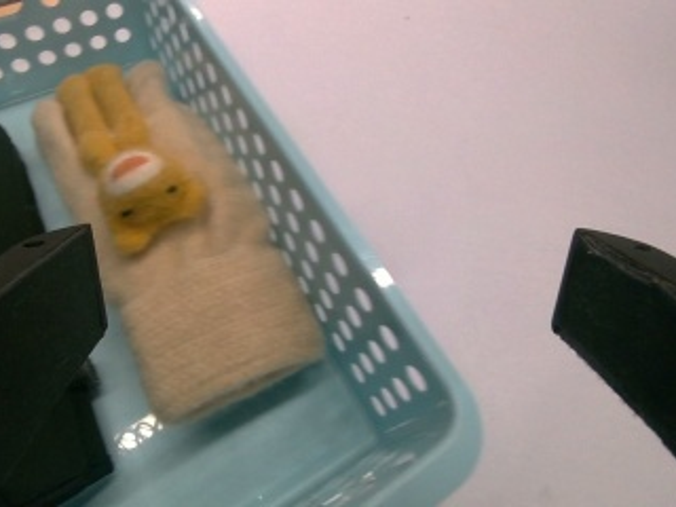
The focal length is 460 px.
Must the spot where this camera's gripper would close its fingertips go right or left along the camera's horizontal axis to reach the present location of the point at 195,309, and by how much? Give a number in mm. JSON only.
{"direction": "left", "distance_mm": 55}

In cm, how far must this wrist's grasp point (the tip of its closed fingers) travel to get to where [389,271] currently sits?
13.2

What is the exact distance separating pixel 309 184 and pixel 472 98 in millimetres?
198

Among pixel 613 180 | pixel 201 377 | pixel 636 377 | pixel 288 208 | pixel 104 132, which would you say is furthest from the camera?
pixel 613 180

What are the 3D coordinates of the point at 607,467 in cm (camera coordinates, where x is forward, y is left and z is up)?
(21.2, -11.9, -9.5)

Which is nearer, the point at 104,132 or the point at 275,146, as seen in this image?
the point at 275,146

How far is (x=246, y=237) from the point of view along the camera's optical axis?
0.615ft

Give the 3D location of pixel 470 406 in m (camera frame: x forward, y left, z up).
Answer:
(0.131, -0.037, -0.043)

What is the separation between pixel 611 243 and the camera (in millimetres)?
82

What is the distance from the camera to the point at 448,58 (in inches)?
12.92

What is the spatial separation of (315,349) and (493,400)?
9.3 cm

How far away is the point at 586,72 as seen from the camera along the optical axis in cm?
33.8

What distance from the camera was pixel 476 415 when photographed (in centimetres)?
13.1

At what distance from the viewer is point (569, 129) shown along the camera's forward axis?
30.9cm

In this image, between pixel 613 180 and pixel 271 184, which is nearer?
pixel 271 184

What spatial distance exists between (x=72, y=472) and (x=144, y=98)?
0.569ft

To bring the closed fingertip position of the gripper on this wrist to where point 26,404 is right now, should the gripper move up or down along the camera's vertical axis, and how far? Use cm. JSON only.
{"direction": "down", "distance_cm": 2.1}

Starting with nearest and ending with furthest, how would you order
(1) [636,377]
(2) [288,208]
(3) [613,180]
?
(1) [636,377]
(2) [288,208]
(3) [613,180]

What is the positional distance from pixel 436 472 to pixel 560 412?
12.6cm

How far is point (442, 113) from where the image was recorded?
0.301 m

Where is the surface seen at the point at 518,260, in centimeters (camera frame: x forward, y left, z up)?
(25.7, -9.7, -0.4)

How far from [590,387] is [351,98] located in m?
0.210

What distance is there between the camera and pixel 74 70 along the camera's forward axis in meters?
0.263

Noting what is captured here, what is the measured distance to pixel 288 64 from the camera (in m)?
0.303

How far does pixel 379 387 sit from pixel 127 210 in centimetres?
11.9

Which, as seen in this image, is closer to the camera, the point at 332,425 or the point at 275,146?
the point at 275,146

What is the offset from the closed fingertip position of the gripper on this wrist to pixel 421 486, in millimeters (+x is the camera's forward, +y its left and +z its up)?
(9, -21, -59)
